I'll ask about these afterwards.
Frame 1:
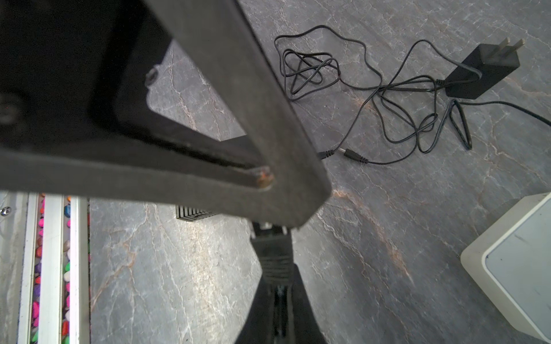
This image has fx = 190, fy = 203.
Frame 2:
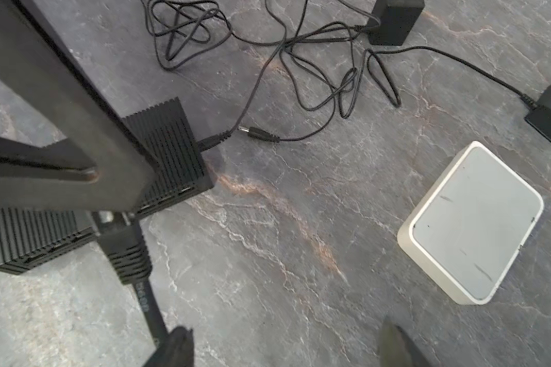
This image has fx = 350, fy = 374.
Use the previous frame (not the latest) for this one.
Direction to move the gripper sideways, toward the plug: right.
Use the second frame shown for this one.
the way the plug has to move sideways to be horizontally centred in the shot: left.
